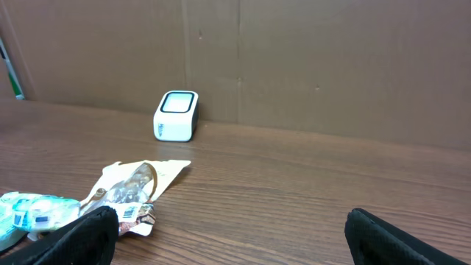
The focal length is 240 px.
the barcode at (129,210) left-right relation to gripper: Left
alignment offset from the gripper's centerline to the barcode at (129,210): Left 0.134 metres, down 0.148 metres
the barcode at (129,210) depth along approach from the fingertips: 0.162 metres
